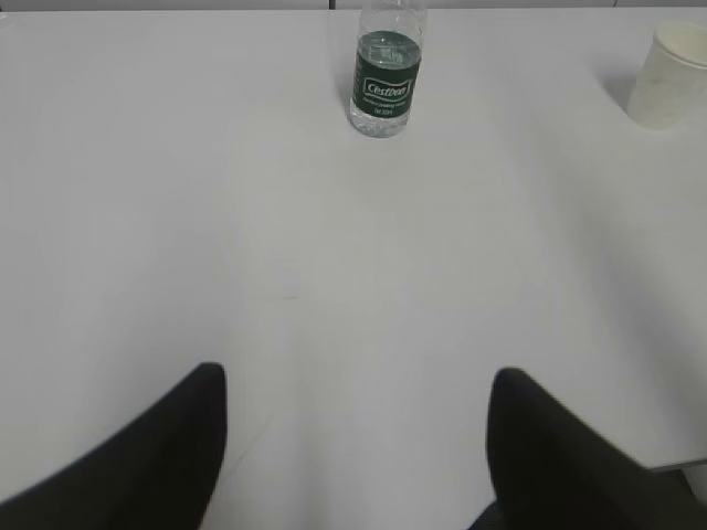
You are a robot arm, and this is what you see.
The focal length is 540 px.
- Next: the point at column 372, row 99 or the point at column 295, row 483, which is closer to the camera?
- The nearer one is the point at column 295, row 483.
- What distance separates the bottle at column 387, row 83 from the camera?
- Estimated at 46.9 cm.
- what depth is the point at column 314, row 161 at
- It's roughly 49.0 cm from the lens.
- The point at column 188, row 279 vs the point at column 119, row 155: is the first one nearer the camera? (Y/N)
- Y.
